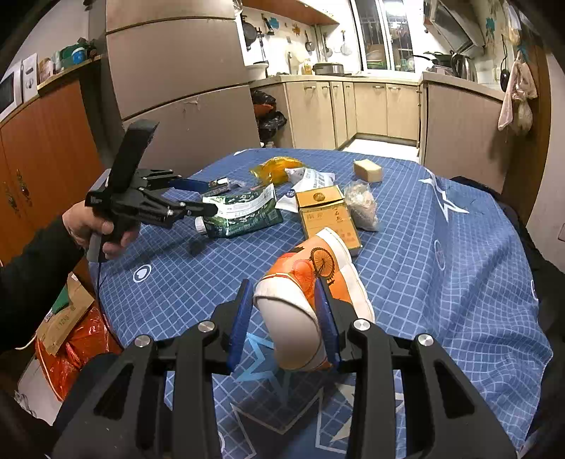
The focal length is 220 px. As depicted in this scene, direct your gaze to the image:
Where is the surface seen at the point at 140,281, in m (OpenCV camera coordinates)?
(-0.203, 0.069, 0.251)

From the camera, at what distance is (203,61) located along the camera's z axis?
56.7cm

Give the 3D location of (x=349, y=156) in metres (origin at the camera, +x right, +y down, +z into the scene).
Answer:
(0.156, -0.182, 0.480)

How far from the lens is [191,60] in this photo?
53.1 cm

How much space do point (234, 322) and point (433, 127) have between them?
3.801 feet

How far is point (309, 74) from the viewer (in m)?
2.01

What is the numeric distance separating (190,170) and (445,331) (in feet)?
2.68

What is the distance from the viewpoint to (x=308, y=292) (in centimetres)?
11.7

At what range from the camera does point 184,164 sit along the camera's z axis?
68.0 centimetres

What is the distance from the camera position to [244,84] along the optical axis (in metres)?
0.77

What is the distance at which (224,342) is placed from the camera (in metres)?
0.07

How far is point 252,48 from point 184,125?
1.43 meters

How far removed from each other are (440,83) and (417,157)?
134.0cm

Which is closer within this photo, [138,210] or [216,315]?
[216,315]

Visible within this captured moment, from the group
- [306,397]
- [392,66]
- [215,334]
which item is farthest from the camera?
[392,66]

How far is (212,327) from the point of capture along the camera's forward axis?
0.07 metres

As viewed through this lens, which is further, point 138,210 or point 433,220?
point 433,220
